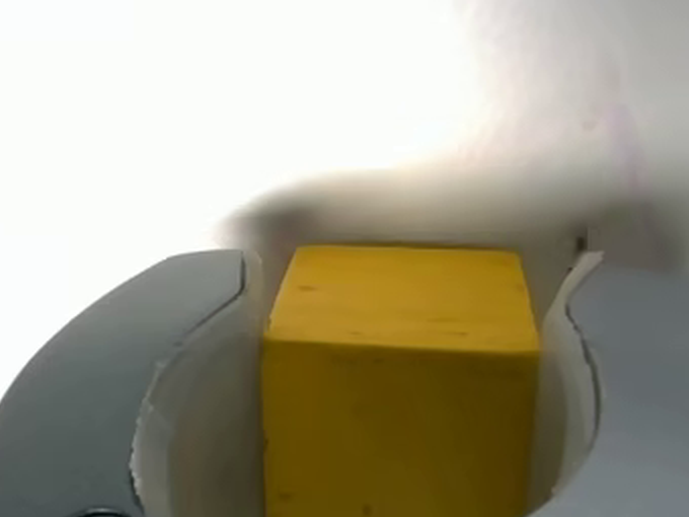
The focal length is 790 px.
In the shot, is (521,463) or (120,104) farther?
(120,104)

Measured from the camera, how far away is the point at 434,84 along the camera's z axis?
143 mm

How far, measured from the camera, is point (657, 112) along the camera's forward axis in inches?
5.57

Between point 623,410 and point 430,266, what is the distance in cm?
6.6

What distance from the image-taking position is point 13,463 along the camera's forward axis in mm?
77

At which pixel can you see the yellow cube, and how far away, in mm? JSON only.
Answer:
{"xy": [398, 400], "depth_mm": 114}

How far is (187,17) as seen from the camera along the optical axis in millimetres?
143

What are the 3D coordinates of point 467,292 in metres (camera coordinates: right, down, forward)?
(0.019, 0.006, 0.131)

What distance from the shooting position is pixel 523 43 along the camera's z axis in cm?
13.9

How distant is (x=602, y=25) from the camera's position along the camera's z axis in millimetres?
137

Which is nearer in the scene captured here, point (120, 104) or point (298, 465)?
point (298, 465)

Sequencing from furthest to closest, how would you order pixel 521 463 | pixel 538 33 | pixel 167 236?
pixel 167 236 → pixel 538 33 → pixel 521 463

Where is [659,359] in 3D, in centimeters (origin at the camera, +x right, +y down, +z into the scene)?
(3.2, 1.1, 8.5)

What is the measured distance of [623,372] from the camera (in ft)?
0.27

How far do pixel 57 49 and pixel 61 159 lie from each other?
0.83 inches

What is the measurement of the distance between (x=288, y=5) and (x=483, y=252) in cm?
5.6

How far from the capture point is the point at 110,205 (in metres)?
0.16
